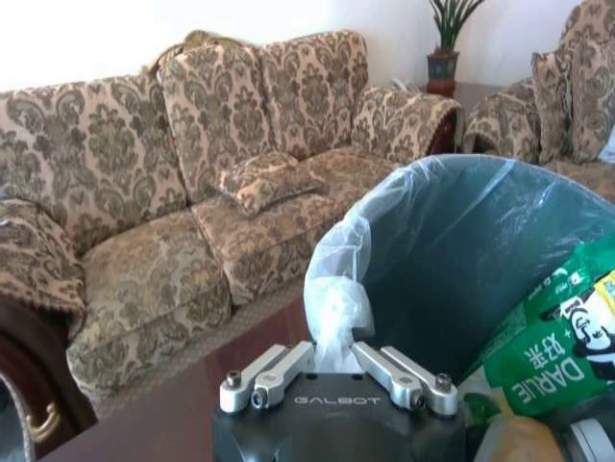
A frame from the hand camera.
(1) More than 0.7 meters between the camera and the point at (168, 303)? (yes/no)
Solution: Yes.
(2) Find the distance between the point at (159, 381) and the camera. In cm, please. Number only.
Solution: 113.4
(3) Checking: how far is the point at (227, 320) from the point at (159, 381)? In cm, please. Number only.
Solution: 28.7
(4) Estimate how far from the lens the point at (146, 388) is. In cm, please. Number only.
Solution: 108.5
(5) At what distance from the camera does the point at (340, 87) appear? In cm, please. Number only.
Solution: 198.3
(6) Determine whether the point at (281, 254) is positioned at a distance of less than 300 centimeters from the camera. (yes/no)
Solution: Yes.
